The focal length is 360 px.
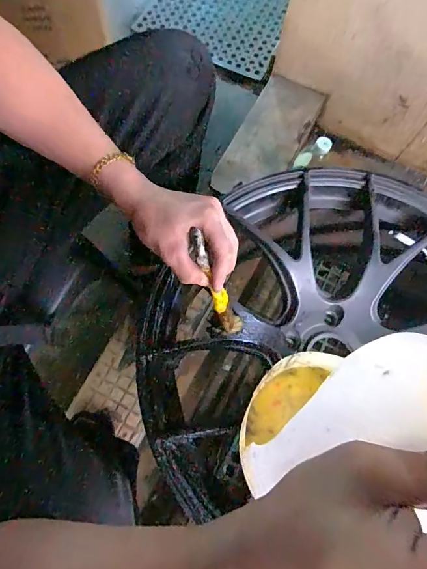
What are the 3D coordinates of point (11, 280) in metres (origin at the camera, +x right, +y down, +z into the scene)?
(-0.255, -0.005, 0.456)

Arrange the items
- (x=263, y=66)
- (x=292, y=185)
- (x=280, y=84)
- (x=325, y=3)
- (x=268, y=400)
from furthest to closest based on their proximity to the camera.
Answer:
(x=263, y=66) > (x=280, y=84) > (x=325, y=3) > (x=292, y=185) > (x=268, y=400)

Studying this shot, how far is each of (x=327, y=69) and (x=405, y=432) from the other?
3.082ft

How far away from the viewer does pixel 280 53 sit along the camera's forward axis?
2.917 feet

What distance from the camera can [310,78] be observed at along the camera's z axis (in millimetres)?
906

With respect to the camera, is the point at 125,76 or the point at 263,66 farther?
the point at 263,66

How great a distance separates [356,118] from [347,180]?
1.781 ft

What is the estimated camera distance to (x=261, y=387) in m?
0.37

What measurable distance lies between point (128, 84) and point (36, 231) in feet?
0.70

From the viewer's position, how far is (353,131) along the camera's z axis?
972 millimetres

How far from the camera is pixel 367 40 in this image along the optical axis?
773mm

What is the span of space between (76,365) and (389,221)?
23.73 inches

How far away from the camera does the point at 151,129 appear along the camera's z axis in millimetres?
466

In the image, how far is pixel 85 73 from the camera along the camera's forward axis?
17.27 inches

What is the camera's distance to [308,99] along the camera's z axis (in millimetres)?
916

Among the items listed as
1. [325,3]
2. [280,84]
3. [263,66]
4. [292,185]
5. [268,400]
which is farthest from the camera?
[263,66]

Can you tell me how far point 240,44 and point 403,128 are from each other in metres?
0.59

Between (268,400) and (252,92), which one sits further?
(252,92)

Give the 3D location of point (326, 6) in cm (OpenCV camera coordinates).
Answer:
(23.8, -58.5, 75.9)

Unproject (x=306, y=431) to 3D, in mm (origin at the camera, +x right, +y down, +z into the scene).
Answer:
(48, 76, 187)

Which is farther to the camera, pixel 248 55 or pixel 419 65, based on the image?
pixel 248 55

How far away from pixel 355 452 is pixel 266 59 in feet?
4.04

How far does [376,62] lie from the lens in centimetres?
79.8
